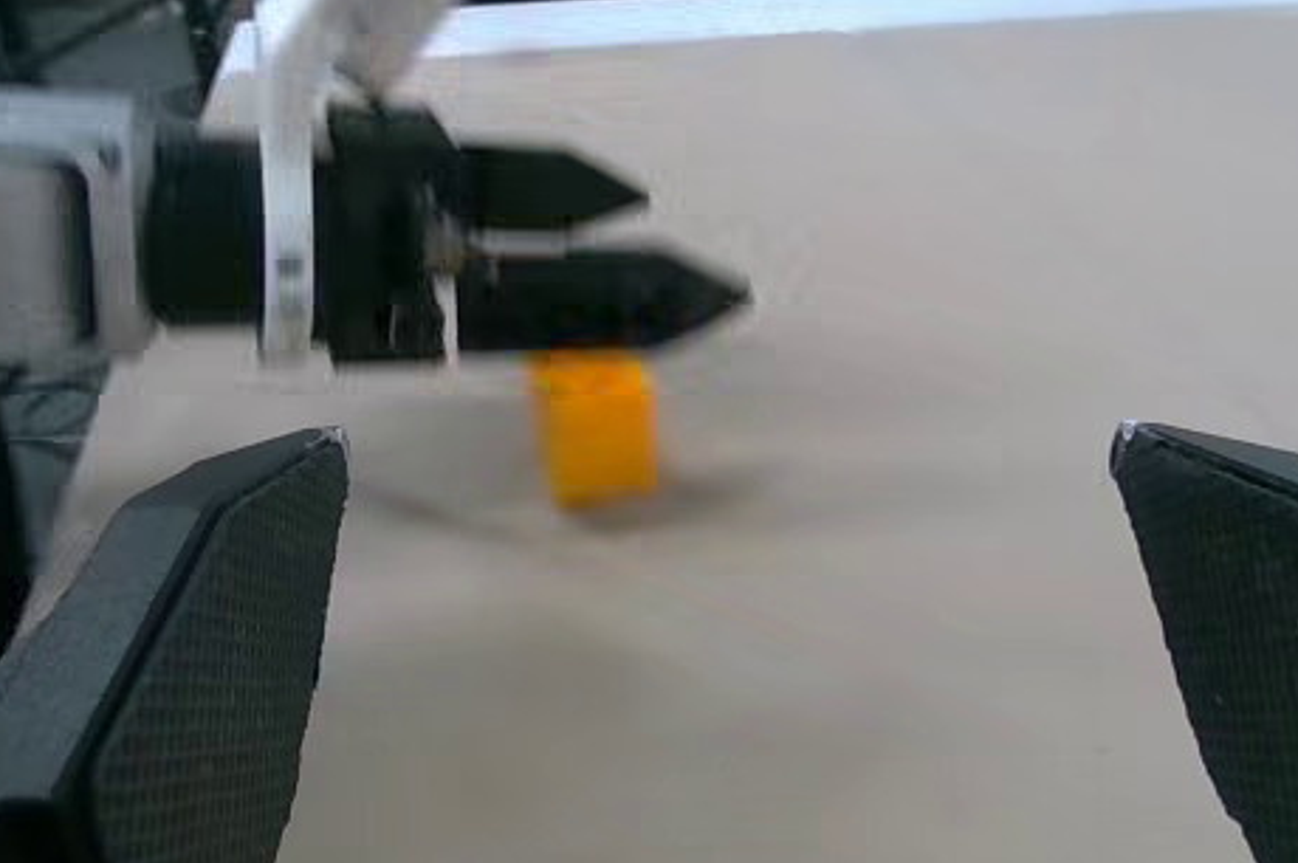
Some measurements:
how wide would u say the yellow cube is Approximately 32 mm.
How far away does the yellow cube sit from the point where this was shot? Approximately 306 mm.
